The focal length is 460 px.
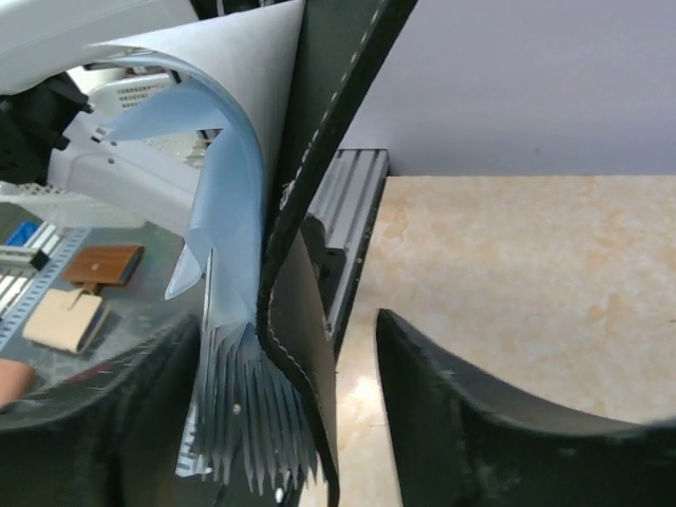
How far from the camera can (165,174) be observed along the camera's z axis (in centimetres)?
39.0

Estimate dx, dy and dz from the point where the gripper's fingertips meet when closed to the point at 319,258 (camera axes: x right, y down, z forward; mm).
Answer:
(-8, -15, 441)

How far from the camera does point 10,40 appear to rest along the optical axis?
282 mm

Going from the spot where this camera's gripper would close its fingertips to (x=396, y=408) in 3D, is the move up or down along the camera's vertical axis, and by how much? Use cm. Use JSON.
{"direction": "down", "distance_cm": 2.0}

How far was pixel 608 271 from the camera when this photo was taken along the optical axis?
509 millimetres

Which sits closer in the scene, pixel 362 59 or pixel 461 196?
pixel 362 59

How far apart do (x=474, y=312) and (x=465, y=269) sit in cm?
5.9

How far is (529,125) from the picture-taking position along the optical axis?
63.1 centimetres

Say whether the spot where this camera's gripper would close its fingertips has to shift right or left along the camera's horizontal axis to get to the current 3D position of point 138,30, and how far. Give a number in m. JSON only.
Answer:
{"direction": "left", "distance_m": 0.107}

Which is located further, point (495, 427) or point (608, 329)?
point (608, 329)

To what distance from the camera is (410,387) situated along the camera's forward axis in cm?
10.8

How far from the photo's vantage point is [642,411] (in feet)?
1.357

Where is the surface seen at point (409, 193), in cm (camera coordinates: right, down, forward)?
(9.8, -8.3, 65.0)

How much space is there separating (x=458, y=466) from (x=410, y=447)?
0.032m

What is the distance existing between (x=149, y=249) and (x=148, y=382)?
632mm

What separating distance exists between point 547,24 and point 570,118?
13.0 cm

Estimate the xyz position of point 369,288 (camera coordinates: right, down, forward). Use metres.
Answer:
(0.036, 0.043, 0.558)

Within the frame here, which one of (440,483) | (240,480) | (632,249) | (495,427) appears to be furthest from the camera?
(632,249)

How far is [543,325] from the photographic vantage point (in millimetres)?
482

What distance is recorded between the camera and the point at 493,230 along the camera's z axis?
577mm

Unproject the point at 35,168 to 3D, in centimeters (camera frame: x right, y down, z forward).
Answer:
(-24.8, -7.0, 35.3)

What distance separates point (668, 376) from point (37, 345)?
725mm

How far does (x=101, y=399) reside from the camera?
7.5 cm

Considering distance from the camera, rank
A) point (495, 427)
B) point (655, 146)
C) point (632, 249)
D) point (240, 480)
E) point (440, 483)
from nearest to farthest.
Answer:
1. point (495, 427)
2. point (440, 483)
3. point (240, 480)
4. point (632, 249)
5. point (655, 146)

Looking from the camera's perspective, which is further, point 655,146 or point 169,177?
point 655,146

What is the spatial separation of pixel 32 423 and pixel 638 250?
58.8 centimetres

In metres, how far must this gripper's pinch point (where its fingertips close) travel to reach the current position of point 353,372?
0.358
